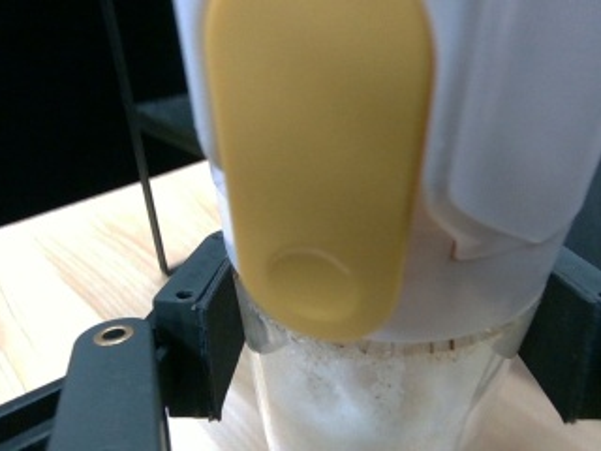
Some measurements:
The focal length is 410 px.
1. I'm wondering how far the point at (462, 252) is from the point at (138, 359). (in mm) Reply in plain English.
The actual distance between the point at (138, 359) and the point at (462, 252) is close to 52 millimeters.
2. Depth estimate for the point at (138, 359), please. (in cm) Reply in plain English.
The point at (138, 359) is at a depth of 6.6 centimeters.
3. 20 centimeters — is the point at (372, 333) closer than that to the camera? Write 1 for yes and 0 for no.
1
